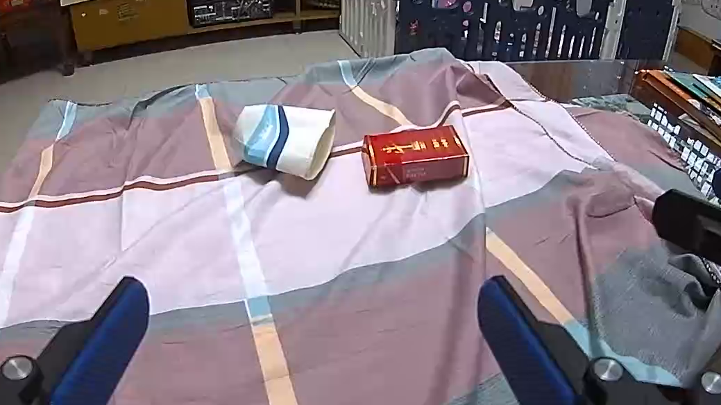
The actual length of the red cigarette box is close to 96mm.
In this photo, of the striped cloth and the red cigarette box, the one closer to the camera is the striped cloth.
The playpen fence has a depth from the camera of 1490mm.
